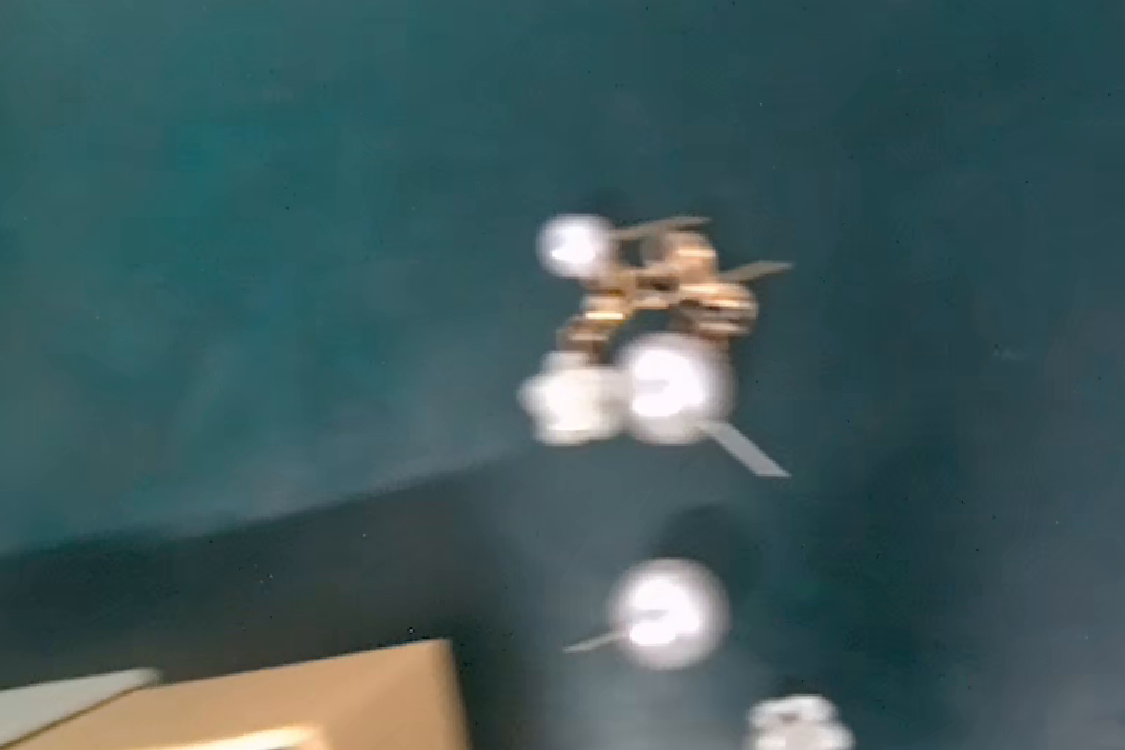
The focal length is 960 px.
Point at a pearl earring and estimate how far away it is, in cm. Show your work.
Pixel: (671, 613)
Endpoints: (609, 601), (728, 627)
Size in the image = √((728 − 609)² + (627 − 601)²) = 122 px
Physical size ≈ 1.9 cm
Depth = focal length × physical size / size in the image = 960 × 1.9 / 122 = 15.0 cm
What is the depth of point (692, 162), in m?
0.149
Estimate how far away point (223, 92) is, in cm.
15.9
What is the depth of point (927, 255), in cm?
14.5
